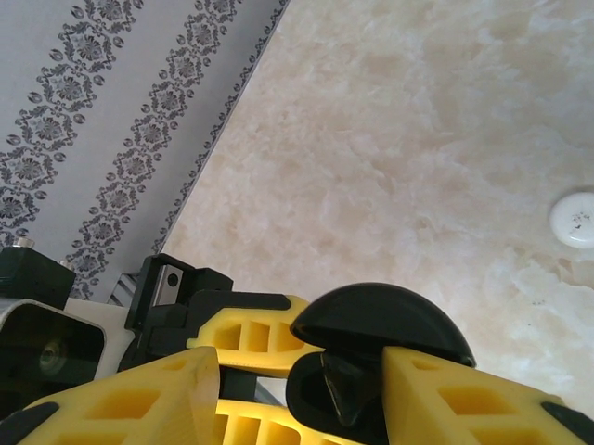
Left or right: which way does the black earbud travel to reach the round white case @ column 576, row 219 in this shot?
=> right
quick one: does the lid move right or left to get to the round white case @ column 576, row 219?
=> right
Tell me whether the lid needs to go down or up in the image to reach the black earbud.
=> down
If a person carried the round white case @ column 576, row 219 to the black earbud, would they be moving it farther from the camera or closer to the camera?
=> closer
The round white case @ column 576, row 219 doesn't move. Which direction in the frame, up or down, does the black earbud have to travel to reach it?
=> up
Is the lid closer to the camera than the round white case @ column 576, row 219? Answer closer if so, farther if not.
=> closer
